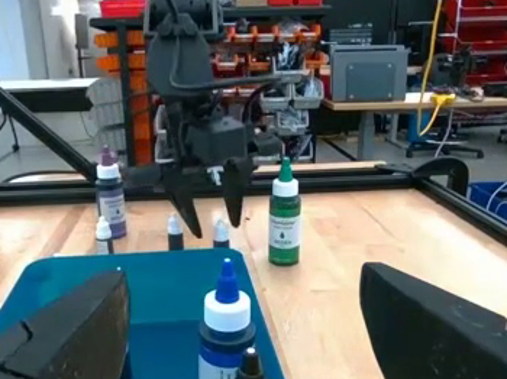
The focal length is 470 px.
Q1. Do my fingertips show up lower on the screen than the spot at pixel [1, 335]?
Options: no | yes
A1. no

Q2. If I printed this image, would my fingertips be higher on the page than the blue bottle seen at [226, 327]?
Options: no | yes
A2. yes

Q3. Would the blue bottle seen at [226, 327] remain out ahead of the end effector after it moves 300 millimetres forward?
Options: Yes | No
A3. No

